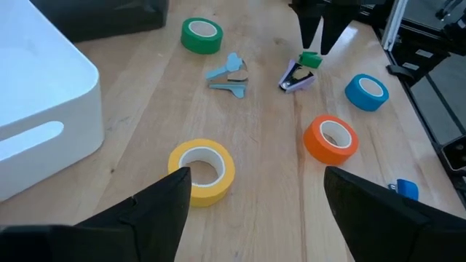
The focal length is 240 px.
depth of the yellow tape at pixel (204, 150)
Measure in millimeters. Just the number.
231
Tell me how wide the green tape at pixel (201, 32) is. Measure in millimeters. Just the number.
60
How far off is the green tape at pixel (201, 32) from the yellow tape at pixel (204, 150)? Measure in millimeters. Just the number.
208
